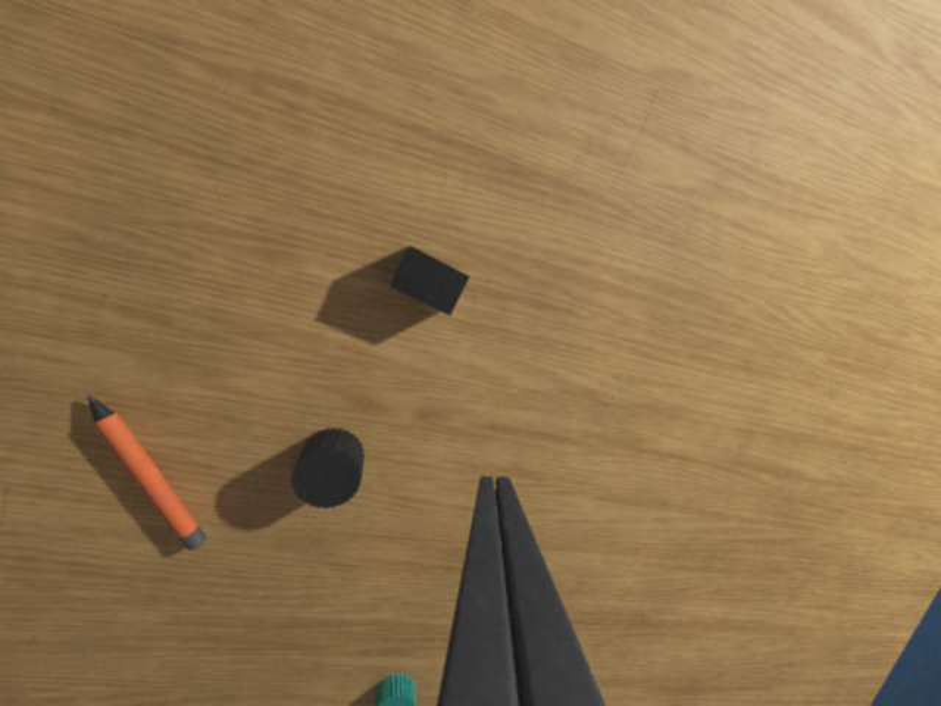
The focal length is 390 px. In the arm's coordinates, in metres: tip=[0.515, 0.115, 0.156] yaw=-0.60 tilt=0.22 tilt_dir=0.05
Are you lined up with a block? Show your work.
Block: pixel (430, 280)
Going straight down, the gripper lands at: (440, 368)
Error right in the picture ≈ -0.008 m
Error up in the picture ≈ 0.055 m
Picture right, in the arm's axes = (cos(yaw), sin(yaw)) = (cos(-0.60), sin(-0.60)) = (0.825, -0.565)
Picture up, in the arm's axes = (-sin(yaw), cos(yaw)) = (0.565, 0.825)
Move = error right · picture right + error up · picture up = -0.008 · (0.825, -0.565) + 0.055 · (0.565, 0.825) = (0.024, 0.050) m
Goal = tip + move = (0.515, 0.115) + (0.024, 0.050) = (0.539, 0.165) m
Length of the move = √(0.024² + 0.050²) = 0.055 m
Lined up (within 0.02 m)? 0.055 ≥ 0.02, so no
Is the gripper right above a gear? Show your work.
Gear: pixel (396, 692)
Going straight down, the gripper lands at: (440, 368)
Error right in the picture ≈ -0.032 m
Error up in the picture ≈ -0.242 m
Picture right, in the arm's axes = (cos(yaw), sin(yaw)) = (cos(-0.60), sin(-0.60)) = (0.825, -0.565)
Picture up, in the arm's axes = (-sin(yaw), cos(yaw)) = (0.565, 0.825)
Move = error right · picture right + error up · picture up = -0.032 · (0.825, -0.565) + (-0.242) · (0.565, 0.825) = (-0.163, -0.182) m
Goal = tip + move = (0.515, 0.115) + (-0.163, -0.182) = (0.352, -0.067) m
Length of the move = √((-0.163)² + (-0.182)²) = 0.244 m
Lined up (within 0.02 m)? 0.244 ≥ 0.02, so no
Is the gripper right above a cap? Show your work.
Cap: pixel (328, 468)
Going straight down, the gripper lands at: (440, 368)
Error right in the picture ≈ -0.065 m
Error up in the picture ≈ -0.048 m
Picture right, in the arm's axes = (cos(yaw), sin(yaw)) = (cos(-0.60), sin(-0.60)) = (0.825, -0.565)
Picture up, in the arm's axes = (-sin(yaw), cos(yaw)) = (0.565, 0.825)
Move = error right · picture right + error up · picture up = -0.065 · (0.825, -0.565) + (-0.048) · (0.565, 0.825) = (-0.081, -0.003) m
Goal = tip + move = (0.515, 0.115) + (-0.081, -0.003) = (0.434, 0.112) m
Length of the move = √((-0.081)² + (-0.003)²) = 0.081 m
Lined up (within 0.02 m)? 0.081 ≥ 0.02, so no
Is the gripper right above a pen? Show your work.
Pen: pixel (146, 474)
Going straight down, the gripper lands at: (440, 368)
Error right in the picture ≈ -0.163 m
Error up in the picture ≈ -0.054 m
Picture right, in the arm's axes = (cos(yaw), sin(yaw)) = (cos(-0.60), sin(-0.60)) = (0.825, -0.565)
Picture up, in the arm's axes = (-sin(yaw), cos(yaw)) = (0.565, 0.825)
Move = error right · picture right + error up · picture up = -0.163 · (0.825, -0.565) + (-0.054) · (0.565, 0.825) = (-0.165, 0.048) m
Goal = tip + move = (0.515, 0.115) + (-0.165, 0.048) = (0.350, 0.163) m
Length of the move = √((-0.165)² + 0.048²) = 0.172 m
Lined up (within 0.02 m)? 0.172 ≥ 0.02, so no
